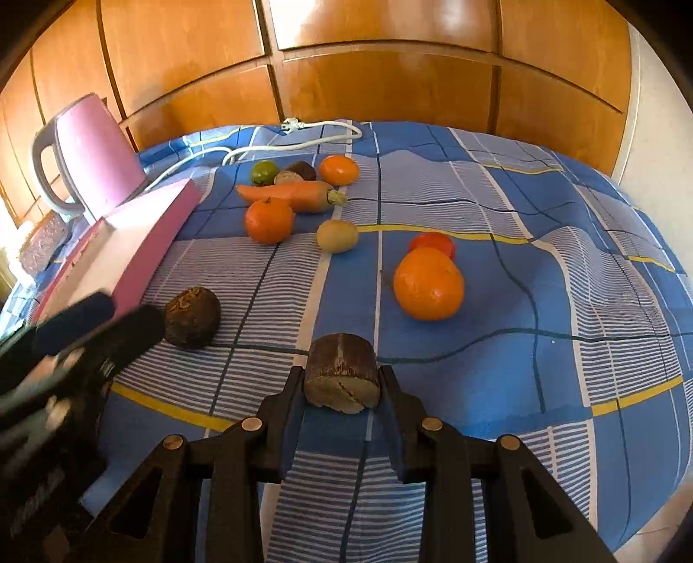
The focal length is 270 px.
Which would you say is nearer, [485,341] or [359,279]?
[485,341]

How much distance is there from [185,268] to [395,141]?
30.6 cm

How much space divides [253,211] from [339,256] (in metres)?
0.076

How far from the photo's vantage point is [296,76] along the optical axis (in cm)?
33.4

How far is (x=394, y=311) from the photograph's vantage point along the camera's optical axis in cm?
15.1

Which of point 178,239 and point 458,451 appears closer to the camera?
point 458,451

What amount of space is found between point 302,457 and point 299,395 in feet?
0.106

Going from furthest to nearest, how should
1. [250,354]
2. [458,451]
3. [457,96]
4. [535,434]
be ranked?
[457,96]
[250,354]
[535,434]
[458,451]

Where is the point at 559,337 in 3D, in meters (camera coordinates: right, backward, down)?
(0.125, -0.114, 0.020)

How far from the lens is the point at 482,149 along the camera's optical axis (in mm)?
306

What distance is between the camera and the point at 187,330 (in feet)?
0.440

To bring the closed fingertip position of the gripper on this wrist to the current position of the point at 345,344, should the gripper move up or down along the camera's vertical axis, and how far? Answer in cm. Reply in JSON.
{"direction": "up", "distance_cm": 1.9}

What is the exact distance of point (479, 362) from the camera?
112 millimetres

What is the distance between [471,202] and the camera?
220mm

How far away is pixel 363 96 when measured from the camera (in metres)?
0.359

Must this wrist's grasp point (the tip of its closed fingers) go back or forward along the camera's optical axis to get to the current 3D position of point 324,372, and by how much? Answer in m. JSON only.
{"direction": "back", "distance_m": 0.029}

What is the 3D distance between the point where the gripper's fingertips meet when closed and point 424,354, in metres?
0.043

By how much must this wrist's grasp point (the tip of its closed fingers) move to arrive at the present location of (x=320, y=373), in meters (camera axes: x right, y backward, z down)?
(-0.009, 0.028, -0.009)

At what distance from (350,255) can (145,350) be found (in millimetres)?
142

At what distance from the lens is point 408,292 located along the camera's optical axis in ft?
0.445

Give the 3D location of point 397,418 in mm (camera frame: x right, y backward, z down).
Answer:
(19, -83, 39)

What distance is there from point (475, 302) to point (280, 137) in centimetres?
40.1

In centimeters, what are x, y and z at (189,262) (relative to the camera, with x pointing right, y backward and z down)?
(-13.0, -20.2, -3.4)

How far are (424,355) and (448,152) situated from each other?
0.296m

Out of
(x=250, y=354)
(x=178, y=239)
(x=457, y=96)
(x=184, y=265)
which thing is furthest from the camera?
(x=457, y=96)

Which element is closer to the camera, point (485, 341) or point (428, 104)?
point (485, 341)

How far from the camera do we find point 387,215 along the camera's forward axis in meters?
0.214
